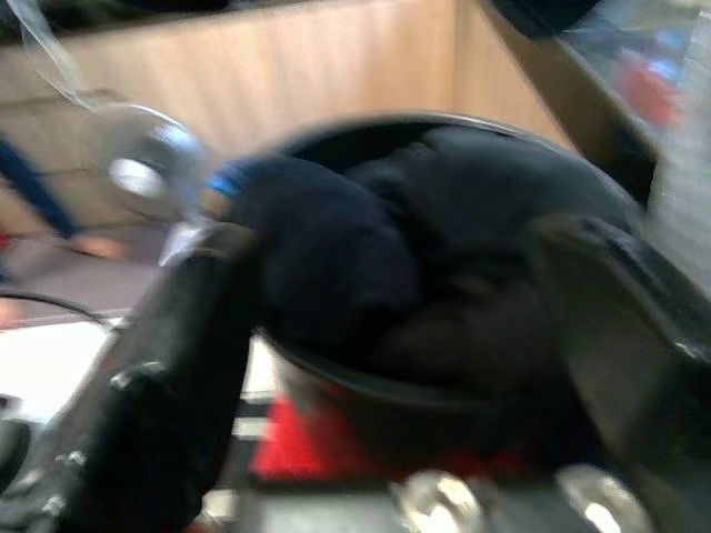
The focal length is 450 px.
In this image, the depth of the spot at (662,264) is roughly 7.0 centimetres.
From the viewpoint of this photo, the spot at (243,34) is 97.0 centimetres away.
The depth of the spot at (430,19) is 92.5 centimetres.
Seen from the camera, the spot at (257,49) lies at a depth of 99.1 centimetres.
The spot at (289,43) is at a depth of 97.8 centimetres.
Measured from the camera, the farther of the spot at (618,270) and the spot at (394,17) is the spot at (394,17).
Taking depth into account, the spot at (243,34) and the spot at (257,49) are 3.9 centimetres apart.
